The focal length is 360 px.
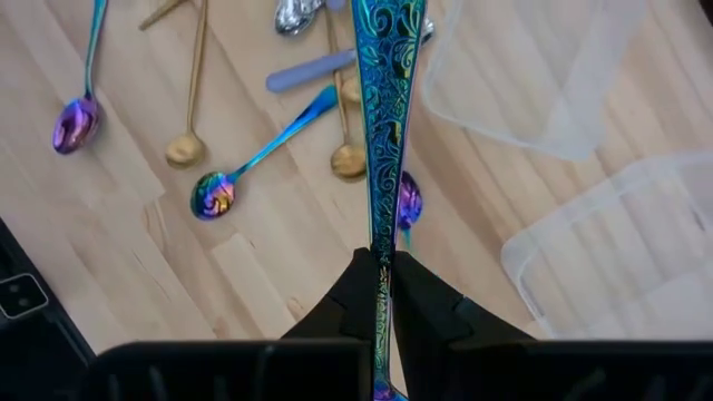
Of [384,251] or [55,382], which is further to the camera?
[55,382]

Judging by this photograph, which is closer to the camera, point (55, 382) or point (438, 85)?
point (438, 85)

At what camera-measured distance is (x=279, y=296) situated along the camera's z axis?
15.46 inches

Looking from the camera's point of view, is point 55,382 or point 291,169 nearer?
point 291,169

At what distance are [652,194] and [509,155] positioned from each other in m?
0.136

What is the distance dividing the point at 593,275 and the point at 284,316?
31.8 cm

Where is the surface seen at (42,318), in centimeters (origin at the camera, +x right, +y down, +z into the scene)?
(-36.1, 13.4, 41.3)

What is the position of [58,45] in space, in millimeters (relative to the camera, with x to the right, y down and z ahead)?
(-321, -169, 386)

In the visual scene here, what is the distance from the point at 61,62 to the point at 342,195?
0.338 metres

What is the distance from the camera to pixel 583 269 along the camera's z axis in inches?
13.82

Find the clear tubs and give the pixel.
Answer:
(607, 251)

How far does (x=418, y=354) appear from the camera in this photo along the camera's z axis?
81 millimetres

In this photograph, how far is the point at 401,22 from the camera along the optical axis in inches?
3.01

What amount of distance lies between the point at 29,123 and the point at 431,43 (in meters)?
0.447

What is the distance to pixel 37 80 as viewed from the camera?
39.5 cm

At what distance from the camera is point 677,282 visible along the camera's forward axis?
343 millimetres

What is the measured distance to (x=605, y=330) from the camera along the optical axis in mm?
356

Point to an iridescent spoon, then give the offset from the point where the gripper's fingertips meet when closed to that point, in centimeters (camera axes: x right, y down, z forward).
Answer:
[386, 123], offset (-0.3, -3.7, -2.3)

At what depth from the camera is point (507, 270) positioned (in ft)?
1.180
